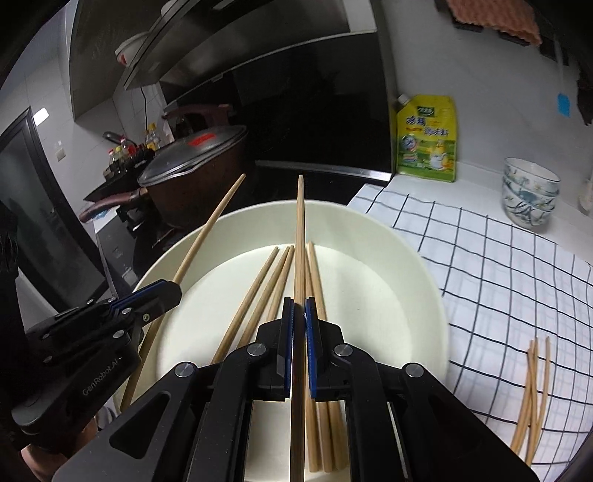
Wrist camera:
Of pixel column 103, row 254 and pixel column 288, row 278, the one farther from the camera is pixel column 103, row 254.
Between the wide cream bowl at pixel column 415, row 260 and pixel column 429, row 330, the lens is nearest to pixel column 429, row 330.
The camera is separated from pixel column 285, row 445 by 126 mm.
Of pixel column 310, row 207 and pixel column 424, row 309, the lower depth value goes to pixel column 424, row 309.
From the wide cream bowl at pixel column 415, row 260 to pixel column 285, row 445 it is 175 mm.
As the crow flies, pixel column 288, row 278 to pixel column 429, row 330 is 153 mm.
